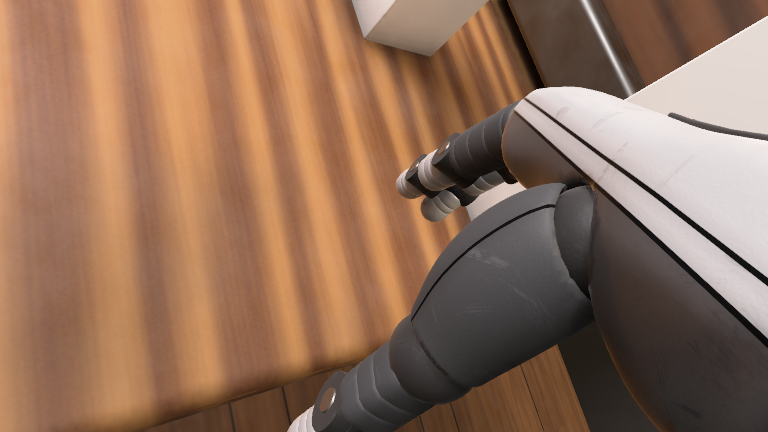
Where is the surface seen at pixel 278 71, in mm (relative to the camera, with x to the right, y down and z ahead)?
(-80, -110, 343)

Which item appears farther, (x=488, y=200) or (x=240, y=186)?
(x=488, y=200)

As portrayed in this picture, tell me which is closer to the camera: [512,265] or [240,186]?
[512,265]

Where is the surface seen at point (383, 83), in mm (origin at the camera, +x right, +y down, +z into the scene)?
(0, -122, 415)

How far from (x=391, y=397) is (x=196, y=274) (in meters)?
0.177

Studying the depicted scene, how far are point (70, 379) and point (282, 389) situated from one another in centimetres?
96.9

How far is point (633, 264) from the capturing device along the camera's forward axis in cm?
6.4

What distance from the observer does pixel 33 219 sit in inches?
8.43

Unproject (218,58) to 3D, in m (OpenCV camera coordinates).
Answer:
(-0.116, -0.110, 0.315)

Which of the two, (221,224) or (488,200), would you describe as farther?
(488,200)

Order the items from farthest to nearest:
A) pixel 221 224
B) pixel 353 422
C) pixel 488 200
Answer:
pixel 488 200
pixel 221 224
pixel 353 422

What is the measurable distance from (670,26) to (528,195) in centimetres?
61.6

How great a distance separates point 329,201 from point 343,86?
0.114m

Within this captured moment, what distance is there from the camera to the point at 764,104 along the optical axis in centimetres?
24.9

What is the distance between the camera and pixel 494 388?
1.515 m

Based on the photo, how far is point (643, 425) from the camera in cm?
107.1

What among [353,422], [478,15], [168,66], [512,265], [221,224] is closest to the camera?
[512,265]

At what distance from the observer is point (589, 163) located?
0.085 meters

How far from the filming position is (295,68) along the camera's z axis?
0.355m

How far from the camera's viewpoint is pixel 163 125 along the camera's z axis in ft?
0.890

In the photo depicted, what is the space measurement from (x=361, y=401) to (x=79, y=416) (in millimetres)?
158

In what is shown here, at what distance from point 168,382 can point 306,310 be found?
0.281 ft

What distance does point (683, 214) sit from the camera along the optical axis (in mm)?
62
